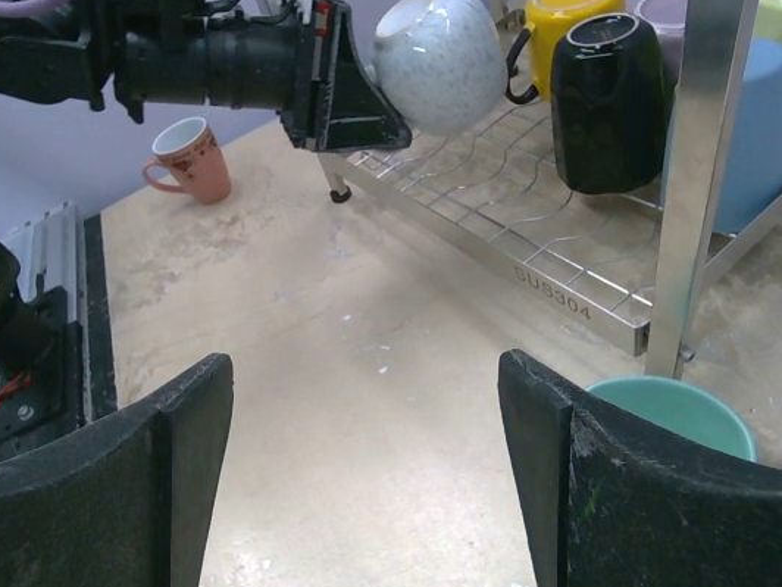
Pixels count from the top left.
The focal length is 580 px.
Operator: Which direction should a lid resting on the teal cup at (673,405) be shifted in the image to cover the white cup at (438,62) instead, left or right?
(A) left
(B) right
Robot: (A) left
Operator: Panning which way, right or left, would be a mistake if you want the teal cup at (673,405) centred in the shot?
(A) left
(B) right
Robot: (A) left
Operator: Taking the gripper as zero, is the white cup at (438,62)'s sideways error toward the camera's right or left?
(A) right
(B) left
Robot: (A) right
